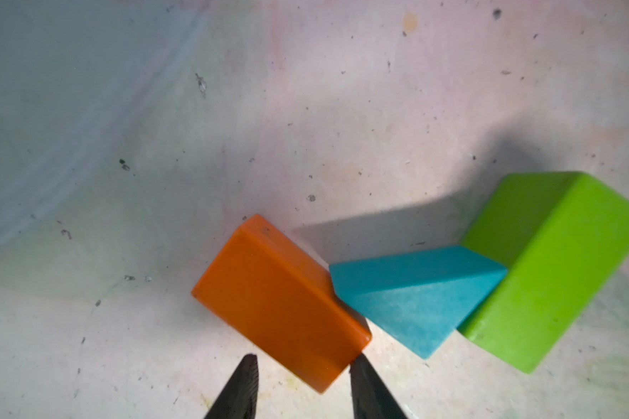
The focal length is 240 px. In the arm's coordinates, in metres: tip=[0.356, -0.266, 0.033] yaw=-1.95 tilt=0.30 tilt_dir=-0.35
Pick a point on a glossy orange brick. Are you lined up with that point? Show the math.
Glossy orange brick: pixel (264, 286)
Going straight down, the gripper lands at: (305, 351)
Error right in the image ~ -0.013 m
Error up in the image ~ 0.030 m
Image right, in the arm's axes = (cos(yaw), sin(yaw)) = (cos(-1.95), sin(-1.95)) = (-0.370, -0.929)
Image up, in the arm's axes = (-sin(yaw), cos(yaw)) = (0.929, -0.370)
Move = error right * image right + error up * image up = -0.013 * (-0.370, -0.929) + 0.030 * (0.929, -0.370) = (0.033, 0.001) m
Goal = tip + move = (0.356, -0.266) + (0.033, 0.001) = (0.389, -0.265) m
Distance to move = sqrt(0.033**2 + 0.001**2) = 0.033 m
Lined up (within 0.02 m)? 0.033 >= 0.02, so no
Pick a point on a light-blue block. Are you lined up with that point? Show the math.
Light-blue block: pixel (416, 292)
Going straight down, the gripper lands at: (305, 351)
Error right in the image ~ 0.037 m
Error up in the image ~ 0.028 m
Image right, in the arm's axes = (cos(yaw), sin(yaw)) = (cos(-1.95), sin(-1.95)) = (-0.370, -0.929)
Image up, in the arm's axes = (-sin(yaw), cos(yaw)) = (0.929, -0.370)
Move = error right * image right + error up * image up = 0.037 * (-0.370, -0.929) + 0.028 * (0.929, -0.370) = (0.012, -0.045) m
Goal = tip + move = (0.356, -0.266) + (0.012, -0.045) = (0.368, -0.311) m
Distance to move = sqrt(0.012**2 + (-0.045)**2) = 0.047 m
Lined up (within 0.02 m)? 0.047 >= 0.02, so no
